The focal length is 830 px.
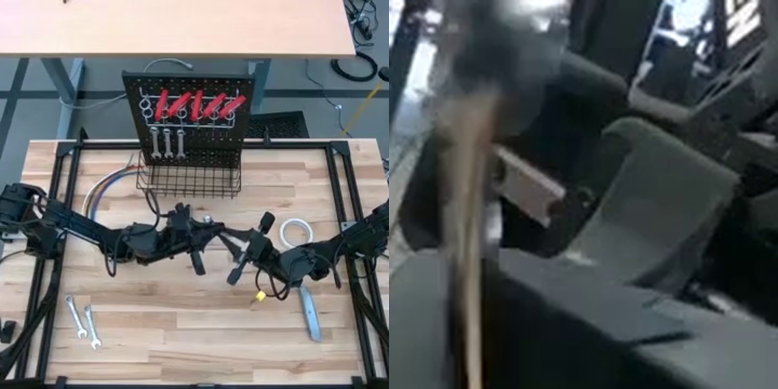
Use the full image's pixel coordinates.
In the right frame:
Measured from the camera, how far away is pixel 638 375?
58 millimetres

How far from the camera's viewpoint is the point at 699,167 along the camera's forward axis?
0.162 meters

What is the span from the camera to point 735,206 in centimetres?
17.4

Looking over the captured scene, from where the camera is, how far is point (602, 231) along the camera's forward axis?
0.154 meters

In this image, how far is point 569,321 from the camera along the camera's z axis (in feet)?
0.230

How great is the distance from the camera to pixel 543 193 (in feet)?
0.606

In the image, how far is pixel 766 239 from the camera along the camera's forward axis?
0.172 m
